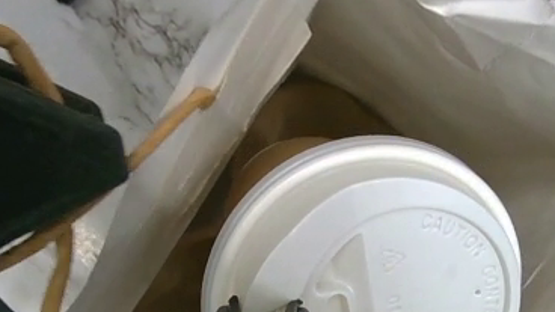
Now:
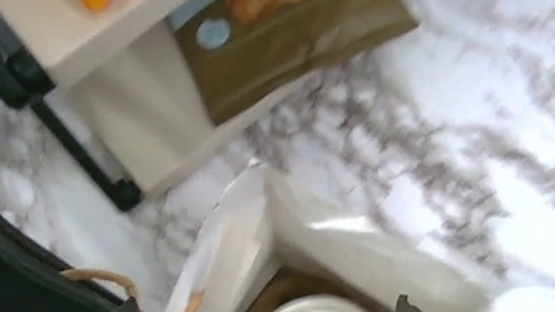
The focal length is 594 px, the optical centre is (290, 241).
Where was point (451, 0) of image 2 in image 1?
out of view
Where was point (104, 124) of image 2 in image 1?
out of view
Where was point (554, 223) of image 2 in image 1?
out of view
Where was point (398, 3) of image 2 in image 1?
out of view
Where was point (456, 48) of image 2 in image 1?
out of view
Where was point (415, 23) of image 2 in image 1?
out of view
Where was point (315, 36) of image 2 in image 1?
out of view
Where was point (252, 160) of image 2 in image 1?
out of view
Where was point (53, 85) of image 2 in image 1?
out of view
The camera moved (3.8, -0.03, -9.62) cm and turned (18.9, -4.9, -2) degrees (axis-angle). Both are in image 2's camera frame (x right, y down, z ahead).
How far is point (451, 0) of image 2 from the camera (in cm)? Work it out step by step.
Match in image 1: out of view, so can't triangulate
Depth by eye ≈ 55.9 cm
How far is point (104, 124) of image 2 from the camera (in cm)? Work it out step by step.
Match in image 1: out of view, so can't triangulate
Depth by eye ≈ 50.5 cm
